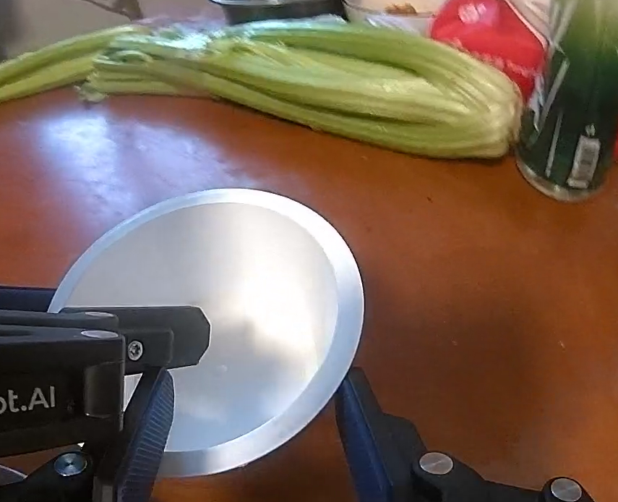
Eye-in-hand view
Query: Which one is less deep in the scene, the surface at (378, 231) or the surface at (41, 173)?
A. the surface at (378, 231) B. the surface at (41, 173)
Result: A. the surface at (378, 231)
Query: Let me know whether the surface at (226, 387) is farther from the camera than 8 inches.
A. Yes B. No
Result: B. No
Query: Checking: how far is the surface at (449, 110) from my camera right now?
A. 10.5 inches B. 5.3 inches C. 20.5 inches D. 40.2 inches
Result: A. 10.5 inches
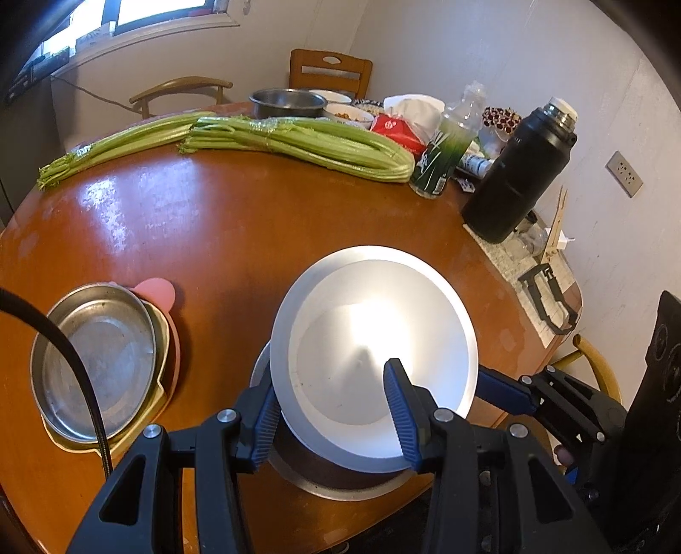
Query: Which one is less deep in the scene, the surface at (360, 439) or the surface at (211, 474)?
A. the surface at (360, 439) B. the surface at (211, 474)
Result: B. the surface at (211, 474)
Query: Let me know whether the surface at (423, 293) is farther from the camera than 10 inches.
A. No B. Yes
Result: A. No
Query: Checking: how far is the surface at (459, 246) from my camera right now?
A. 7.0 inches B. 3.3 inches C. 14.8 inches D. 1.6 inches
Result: C. 14.8 inches
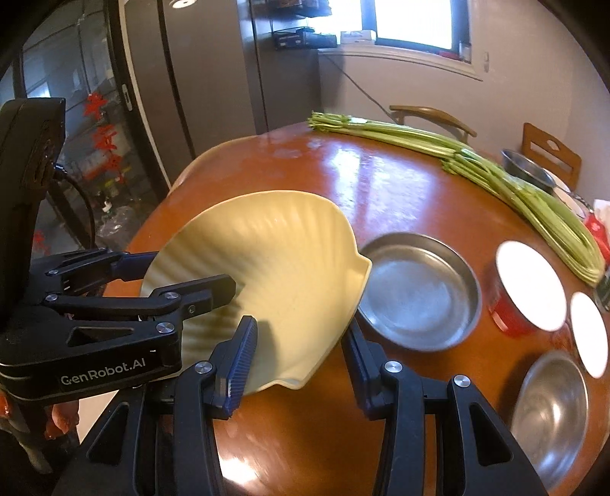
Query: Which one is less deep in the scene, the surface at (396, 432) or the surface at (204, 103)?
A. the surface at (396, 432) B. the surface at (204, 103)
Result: A. the surface at (396, 432)
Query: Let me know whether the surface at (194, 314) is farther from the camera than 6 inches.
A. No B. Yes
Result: A. No
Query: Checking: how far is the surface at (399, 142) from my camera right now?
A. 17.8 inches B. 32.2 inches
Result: A. 17.8 inches
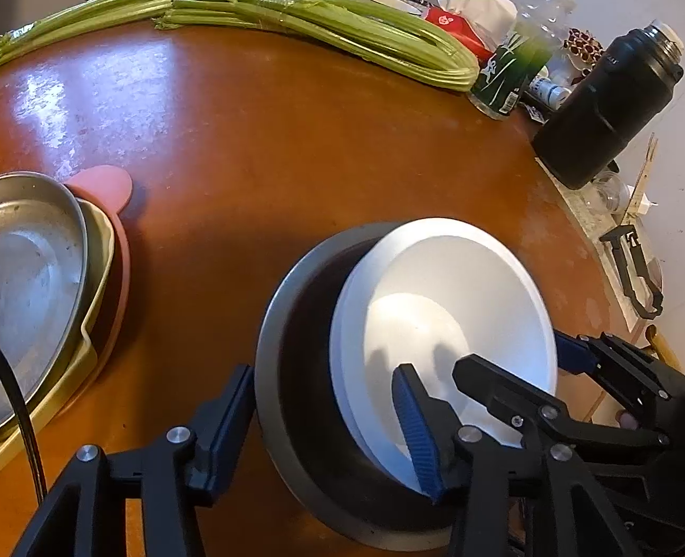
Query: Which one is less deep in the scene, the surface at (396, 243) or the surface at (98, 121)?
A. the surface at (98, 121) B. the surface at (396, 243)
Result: B. the surface at (396, 243)
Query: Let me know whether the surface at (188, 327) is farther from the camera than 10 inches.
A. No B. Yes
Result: A. No
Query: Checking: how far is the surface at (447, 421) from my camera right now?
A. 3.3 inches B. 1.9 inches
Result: A. 3.3 inches
